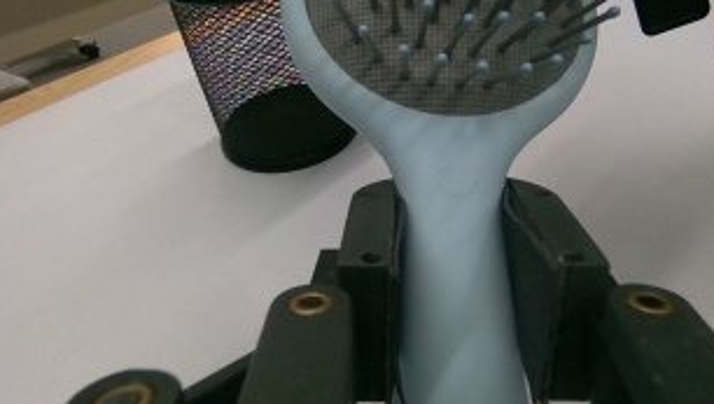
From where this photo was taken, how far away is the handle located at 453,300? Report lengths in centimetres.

9 centimetres

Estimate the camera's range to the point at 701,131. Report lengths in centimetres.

25 centimetres

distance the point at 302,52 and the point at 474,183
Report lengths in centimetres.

4 centimetres

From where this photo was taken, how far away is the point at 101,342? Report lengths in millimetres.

216 millimetres

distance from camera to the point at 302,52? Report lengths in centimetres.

10 centimetres

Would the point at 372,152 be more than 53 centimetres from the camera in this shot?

no

